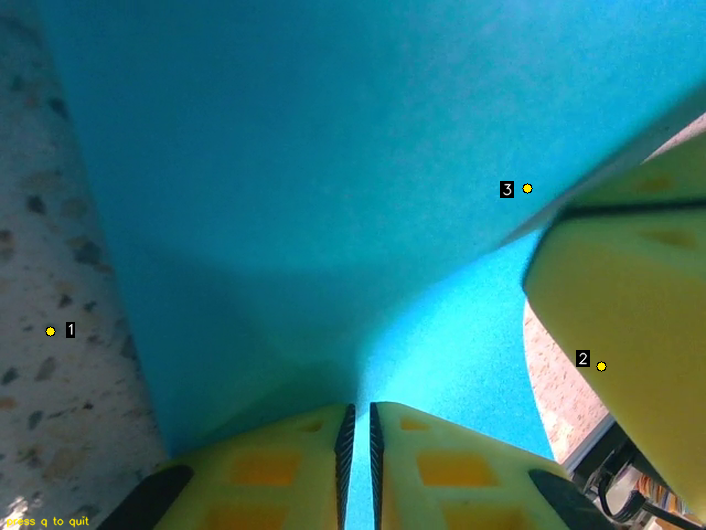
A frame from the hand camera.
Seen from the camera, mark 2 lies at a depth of 6.0 cm.
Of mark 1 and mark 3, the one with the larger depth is mark 3.
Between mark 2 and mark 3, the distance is 5.1 cm.
